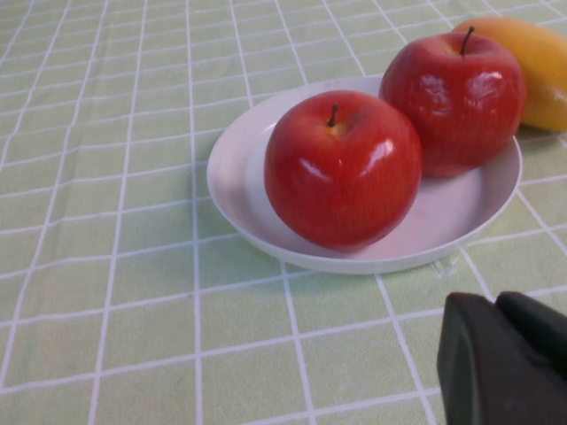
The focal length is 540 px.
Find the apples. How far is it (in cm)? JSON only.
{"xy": [343, 168], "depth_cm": 24.4}
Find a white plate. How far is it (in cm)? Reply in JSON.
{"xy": [239, 168], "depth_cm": 35.7}
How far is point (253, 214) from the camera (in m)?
0.325
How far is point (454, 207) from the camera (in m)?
0.310
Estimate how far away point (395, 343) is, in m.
0.252
